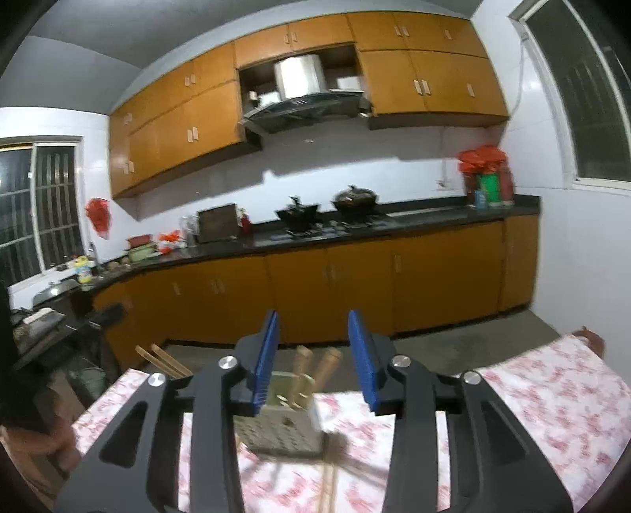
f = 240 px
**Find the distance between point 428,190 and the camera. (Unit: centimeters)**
175.2 centimeters.

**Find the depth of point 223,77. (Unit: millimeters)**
It's 1379 millimeters away.

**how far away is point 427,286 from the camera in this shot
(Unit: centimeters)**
137.3 centimeters or so.

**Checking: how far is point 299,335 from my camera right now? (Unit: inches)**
Close to 62.3 inches.

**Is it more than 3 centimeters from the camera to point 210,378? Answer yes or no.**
Yes

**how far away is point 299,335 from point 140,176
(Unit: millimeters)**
Looks like 1928 millimeters.

